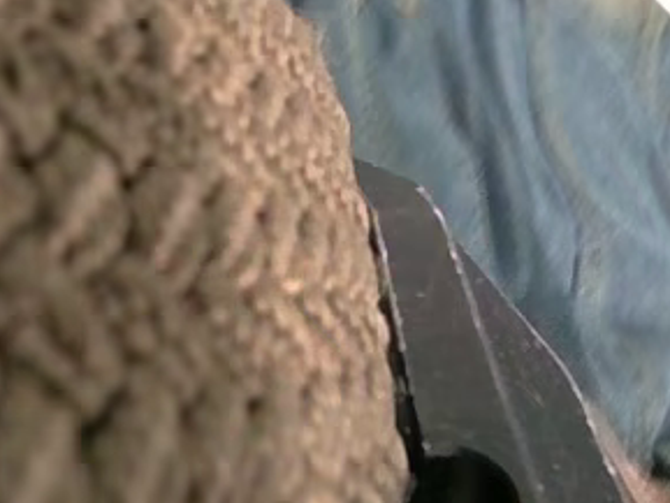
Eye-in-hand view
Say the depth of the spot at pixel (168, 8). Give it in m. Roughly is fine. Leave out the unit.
0.06
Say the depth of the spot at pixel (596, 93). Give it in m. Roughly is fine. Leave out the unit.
0.36
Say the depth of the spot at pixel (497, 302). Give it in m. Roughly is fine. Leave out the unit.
0.08
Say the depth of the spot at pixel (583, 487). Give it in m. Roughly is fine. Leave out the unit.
0.07
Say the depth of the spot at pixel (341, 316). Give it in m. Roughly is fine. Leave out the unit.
0.06
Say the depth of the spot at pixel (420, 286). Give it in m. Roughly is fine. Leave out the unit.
0.07
